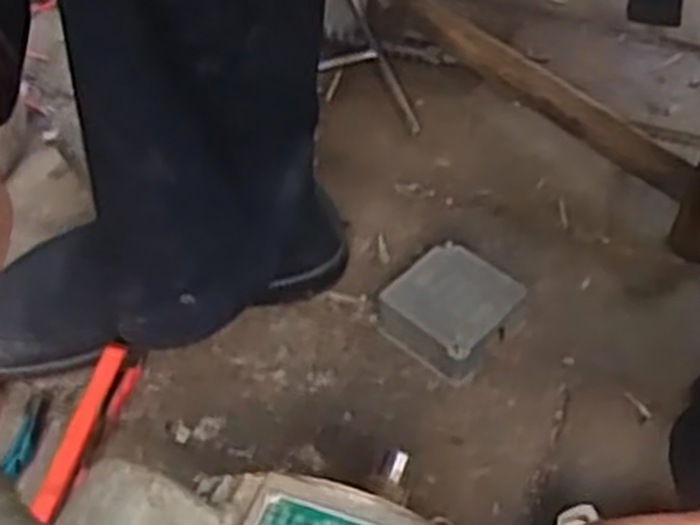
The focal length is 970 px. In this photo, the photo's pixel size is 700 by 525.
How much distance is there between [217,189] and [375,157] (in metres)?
0.289

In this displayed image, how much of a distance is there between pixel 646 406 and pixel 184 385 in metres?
0.298

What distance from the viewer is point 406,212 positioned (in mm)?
729

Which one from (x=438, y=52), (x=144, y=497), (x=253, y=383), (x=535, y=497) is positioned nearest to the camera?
(x=144, y=497)

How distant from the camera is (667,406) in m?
0.620

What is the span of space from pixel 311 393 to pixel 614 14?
518 millimetres

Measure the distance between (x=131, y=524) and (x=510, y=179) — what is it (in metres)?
0.469

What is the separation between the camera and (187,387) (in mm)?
632

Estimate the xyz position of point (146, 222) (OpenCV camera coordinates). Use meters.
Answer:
(-0.097, -0.019, 0.467)

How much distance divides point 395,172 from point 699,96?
0.930ft

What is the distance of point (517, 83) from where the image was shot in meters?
0.766

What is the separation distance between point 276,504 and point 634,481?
10.71 inches

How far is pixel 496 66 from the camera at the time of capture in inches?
30.76

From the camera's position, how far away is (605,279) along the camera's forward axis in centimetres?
68.4

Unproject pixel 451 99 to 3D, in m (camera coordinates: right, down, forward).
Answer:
(0.086, -0.138, 0.821)

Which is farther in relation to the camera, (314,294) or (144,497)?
(314,294)

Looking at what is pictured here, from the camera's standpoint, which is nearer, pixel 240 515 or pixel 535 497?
pixel 240 515

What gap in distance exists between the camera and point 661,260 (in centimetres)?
69.8

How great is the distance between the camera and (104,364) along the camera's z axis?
601 mm

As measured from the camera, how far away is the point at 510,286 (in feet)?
2.077

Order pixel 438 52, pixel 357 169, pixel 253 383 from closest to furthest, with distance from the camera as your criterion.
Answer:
pixel 253 383
pixel 357 169
pixel 438 52

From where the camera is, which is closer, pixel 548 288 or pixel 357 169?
pixel 548 288

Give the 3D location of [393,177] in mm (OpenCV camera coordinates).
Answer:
(34, -66, 757)
